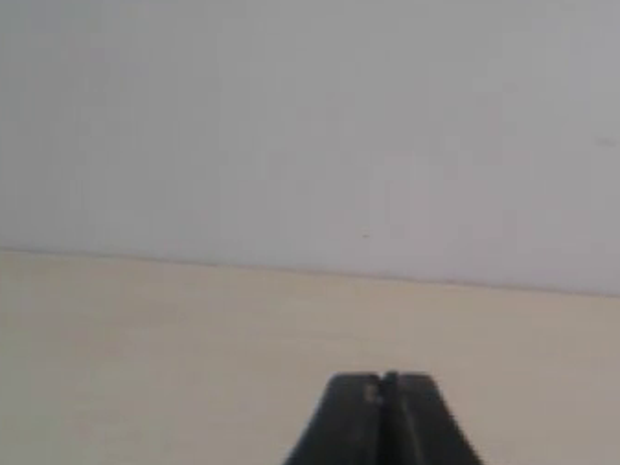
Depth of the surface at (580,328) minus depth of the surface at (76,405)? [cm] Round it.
approximately 11 centimeters
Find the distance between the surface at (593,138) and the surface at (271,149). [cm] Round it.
approximately 24 centimeters
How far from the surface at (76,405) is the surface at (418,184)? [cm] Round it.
approximately 29 centimeters
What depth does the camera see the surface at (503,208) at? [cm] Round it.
approximately 68 centimeters
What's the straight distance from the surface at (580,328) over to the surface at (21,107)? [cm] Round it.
approximately 44 centimeters
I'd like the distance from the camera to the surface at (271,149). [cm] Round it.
approximately 68 centimeters
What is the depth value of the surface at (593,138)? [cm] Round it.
approximately 65 centimeters
